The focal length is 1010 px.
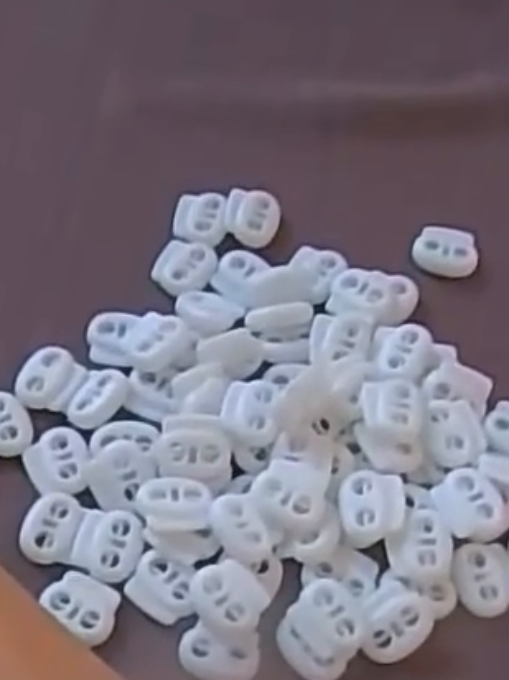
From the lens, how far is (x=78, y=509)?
0.969 ft

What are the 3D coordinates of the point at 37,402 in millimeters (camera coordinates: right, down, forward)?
(-68, 20, 317)

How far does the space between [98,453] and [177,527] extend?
3.6 cm

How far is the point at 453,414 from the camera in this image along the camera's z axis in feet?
1.028

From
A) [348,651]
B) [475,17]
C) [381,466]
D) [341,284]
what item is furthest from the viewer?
[475,17]

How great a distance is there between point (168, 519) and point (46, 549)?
3.6 centimetres

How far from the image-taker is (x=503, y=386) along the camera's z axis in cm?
32.4

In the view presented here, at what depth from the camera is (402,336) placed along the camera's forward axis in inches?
12.85

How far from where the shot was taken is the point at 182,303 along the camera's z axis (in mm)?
336

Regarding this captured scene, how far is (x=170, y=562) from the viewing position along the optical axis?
0.937 ft

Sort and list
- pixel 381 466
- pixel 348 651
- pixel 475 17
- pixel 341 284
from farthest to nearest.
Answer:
pixel 475 17 > pixel 341 284 > pixel 381 466 > pixel 348 651

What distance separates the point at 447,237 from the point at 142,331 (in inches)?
4.40

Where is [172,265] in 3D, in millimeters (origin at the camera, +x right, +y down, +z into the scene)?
(-28, -24, 346)

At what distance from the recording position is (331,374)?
1.020 feet

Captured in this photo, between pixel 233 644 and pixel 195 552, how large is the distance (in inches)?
1.15

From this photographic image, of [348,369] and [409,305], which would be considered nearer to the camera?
[348,369]

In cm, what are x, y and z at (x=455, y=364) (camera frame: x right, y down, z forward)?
(6.5, 0.8, 32.4)

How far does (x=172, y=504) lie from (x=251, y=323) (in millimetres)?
69

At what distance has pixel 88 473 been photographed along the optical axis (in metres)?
0.301

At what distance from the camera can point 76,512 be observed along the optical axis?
0.294 m

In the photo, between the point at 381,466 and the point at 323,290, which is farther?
the point at 323,290

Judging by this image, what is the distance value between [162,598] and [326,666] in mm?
51

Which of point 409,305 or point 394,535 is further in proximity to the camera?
point 409,305
